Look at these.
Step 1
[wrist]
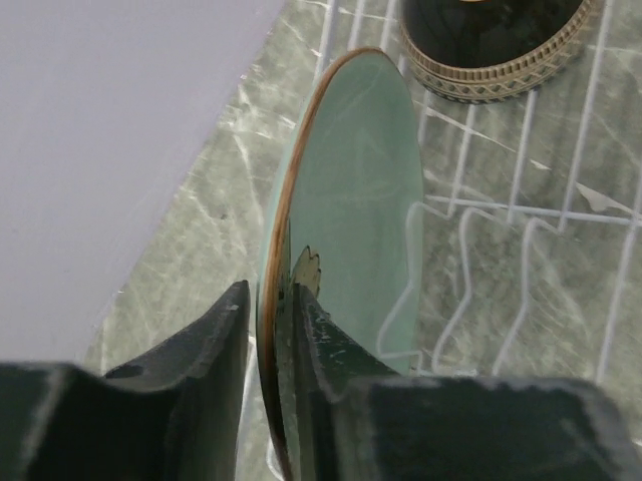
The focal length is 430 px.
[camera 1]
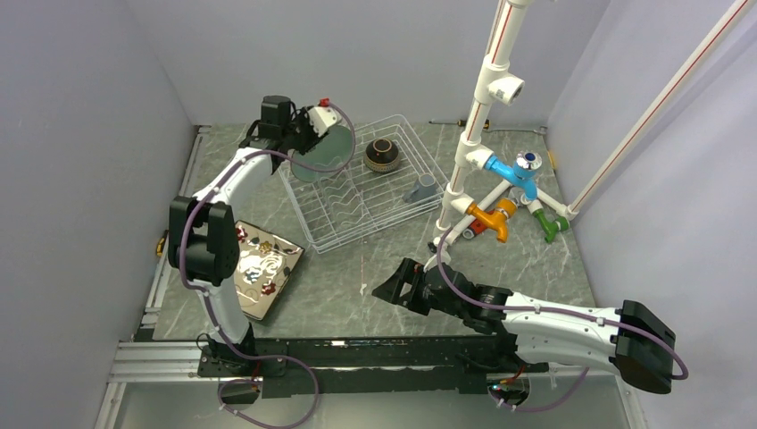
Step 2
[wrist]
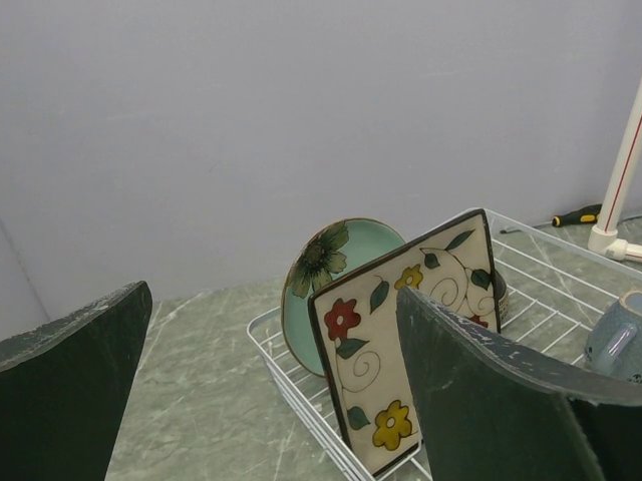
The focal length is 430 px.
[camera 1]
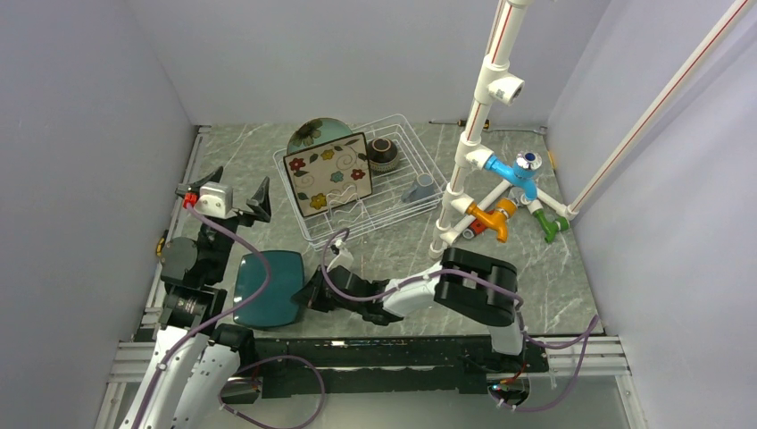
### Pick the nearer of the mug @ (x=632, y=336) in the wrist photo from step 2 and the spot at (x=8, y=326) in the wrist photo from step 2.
the mug @ (x=632, y=336) in the wrist photo from step 2

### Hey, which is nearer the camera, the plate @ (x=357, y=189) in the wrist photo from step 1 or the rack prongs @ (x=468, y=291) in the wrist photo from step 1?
the plate

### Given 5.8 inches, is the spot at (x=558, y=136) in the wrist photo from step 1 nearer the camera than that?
no

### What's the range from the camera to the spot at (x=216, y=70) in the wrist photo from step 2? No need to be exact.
approx. 22 inches

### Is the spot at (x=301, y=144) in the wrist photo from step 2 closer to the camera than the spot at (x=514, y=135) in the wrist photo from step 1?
no

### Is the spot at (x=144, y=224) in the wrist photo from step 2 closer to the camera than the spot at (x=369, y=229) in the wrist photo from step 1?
no

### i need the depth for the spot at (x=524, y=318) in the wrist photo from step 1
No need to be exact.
approx. 11 inches

